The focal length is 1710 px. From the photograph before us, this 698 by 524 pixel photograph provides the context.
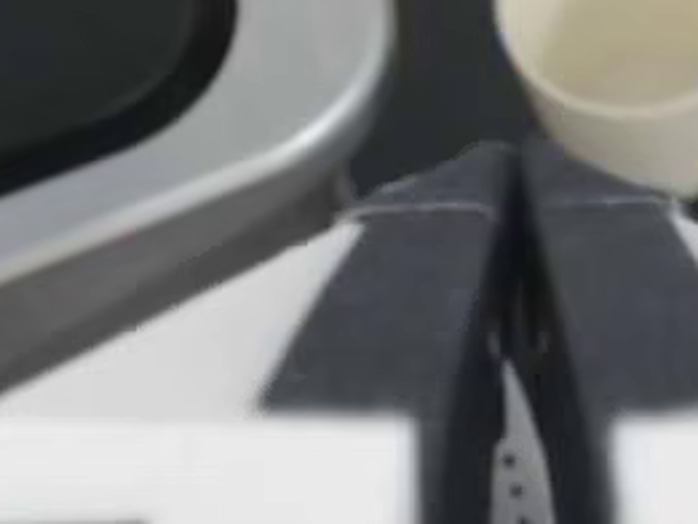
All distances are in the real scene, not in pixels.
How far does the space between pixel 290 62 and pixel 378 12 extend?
1.6cm

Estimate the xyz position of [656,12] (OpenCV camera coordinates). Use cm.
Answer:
(9.2, -7.5, 50.2)

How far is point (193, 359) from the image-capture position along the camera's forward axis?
7.7 cm

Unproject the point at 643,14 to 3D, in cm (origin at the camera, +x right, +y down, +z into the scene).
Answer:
(8.8, -7.4, 50.5)

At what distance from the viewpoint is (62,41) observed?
0.796ft

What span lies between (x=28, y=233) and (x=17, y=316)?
0.052 feet

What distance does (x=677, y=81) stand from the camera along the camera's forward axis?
0.525 meters

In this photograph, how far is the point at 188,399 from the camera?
0.072 m

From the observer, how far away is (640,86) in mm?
530

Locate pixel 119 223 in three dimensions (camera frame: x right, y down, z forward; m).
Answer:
(-0.031, -0.005, 0.235)

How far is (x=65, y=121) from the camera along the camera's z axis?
237 millimetres

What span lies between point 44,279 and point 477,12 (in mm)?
347

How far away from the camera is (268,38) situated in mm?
246

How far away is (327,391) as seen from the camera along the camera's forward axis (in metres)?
0.074

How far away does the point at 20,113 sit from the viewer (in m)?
0.238
